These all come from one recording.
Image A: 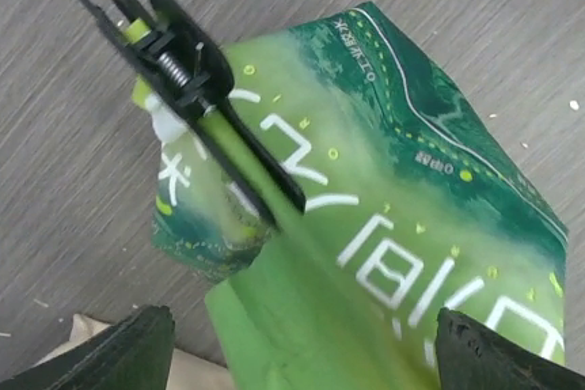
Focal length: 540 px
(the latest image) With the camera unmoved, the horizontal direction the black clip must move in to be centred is right.
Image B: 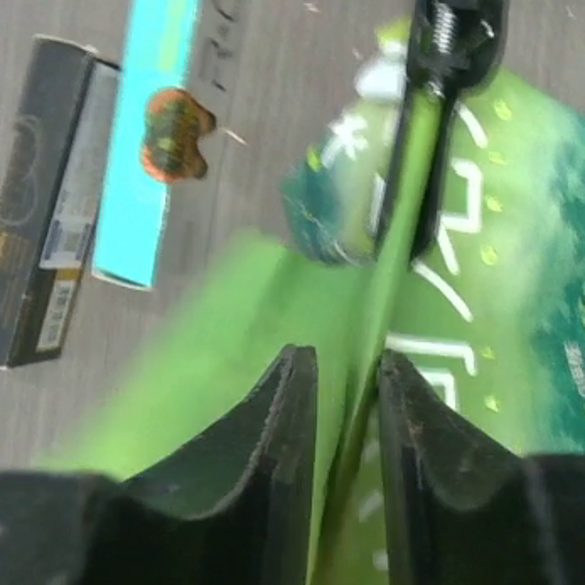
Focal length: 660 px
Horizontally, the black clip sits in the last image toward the right.
